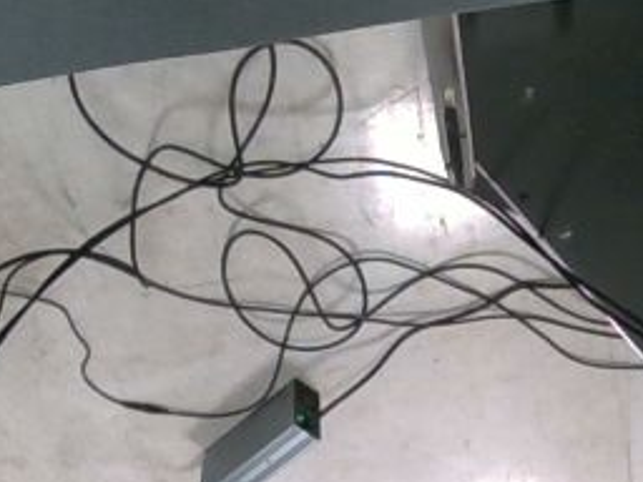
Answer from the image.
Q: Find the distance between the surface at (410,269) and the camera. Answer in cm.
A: 133.5 cm
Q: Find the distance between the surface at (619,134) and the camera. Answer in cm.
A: 88.1 cm
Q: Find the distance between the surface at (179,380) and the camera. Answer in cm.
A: 144.6 cm
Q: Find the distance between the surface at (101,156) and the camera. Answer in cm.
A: 123.8 cm
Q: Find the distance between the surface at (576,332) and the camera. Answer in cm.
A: 139.3 cm
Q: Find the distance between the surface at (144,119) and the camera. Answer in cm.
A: 121.1 cm
